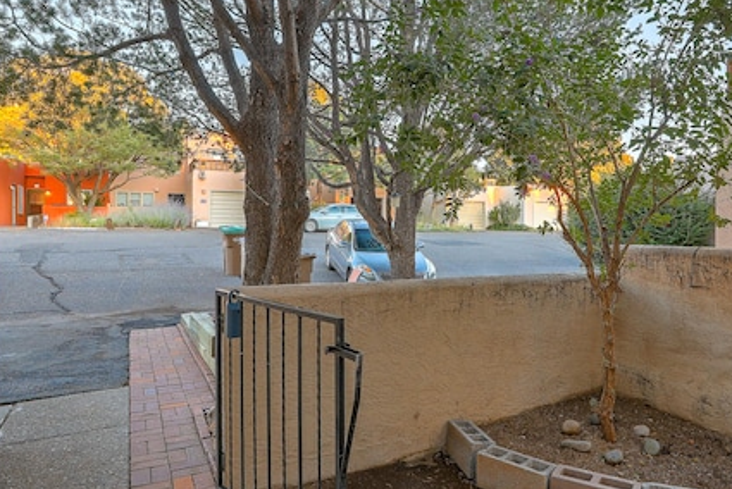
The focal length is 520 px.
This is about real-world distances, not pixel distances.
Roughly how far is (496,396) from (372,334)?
1.10 meters

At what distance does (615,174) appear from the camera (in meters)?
3.38

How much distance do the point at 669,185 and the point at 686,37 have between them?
91 cm

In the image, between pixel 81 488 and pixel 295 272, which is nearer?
pixel 81 488

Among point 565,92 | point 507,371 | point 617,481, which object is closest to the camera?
point 617,481

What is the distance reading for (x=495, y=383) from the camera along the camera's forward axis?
354cm

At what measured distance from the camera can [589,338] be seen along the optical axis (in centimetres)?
400

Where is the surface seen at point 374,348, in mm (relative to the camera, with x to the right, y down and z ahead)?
(63, 614, 3125)

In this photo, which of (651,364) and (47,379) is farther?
(47,379)

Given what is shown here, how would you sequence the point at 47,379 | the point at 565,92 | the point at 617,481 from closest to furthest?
the point at 617,481, the point at 565,92, the point at 47,379

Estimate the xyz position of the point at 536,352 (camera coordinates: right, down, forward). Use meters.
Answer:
(1.25, 0.78, 3.72)

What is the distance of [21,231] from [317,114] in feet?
54.4

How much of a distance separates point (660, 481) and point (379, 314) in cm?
183

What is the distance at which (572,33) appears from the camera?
546 centimetres

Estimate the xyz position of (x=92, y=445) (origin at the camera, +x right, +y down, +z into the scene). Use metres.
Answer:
(-1.73, 1.28, 3.61)

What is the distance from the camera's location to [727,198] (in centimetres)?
670

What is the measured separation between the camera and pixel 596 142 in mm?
3179

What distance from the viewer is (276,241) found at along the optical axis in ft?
12.1

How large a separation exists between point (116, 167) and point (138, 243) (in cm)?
935

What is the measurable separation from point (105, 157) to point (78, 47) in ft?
61.4

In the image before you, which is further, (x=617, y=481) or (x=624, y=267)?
(x=624, y=267)

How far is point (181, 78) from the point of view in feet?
21.9

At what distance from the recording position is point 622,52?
320 centimetres
